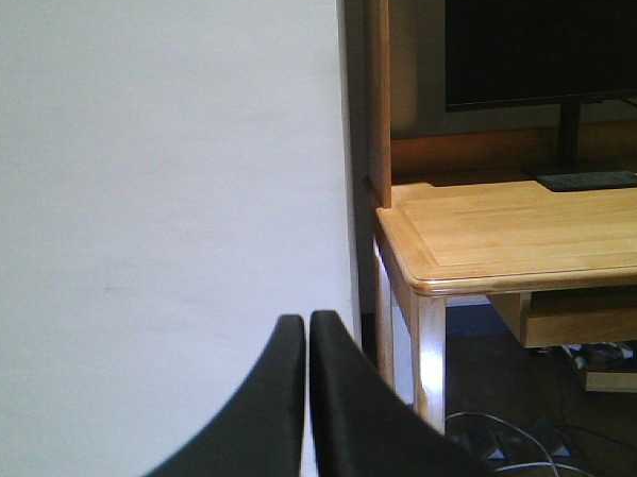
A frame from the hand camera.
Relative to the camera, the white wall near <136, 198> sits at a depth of 90.8cm.
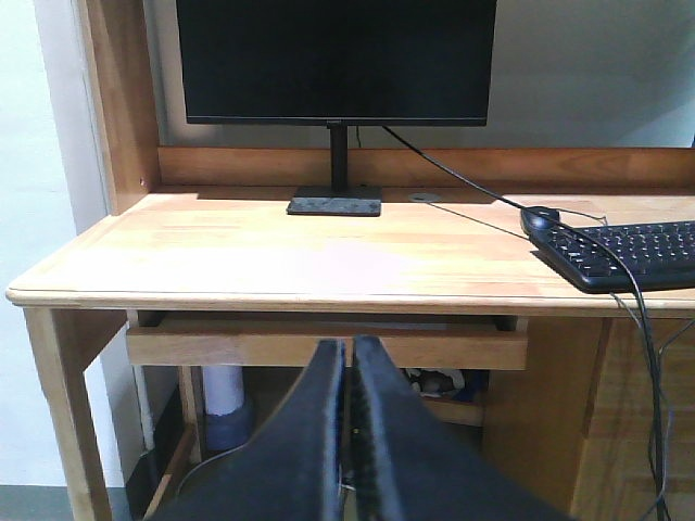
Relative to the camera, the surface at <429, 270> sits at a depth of 74.5cm.
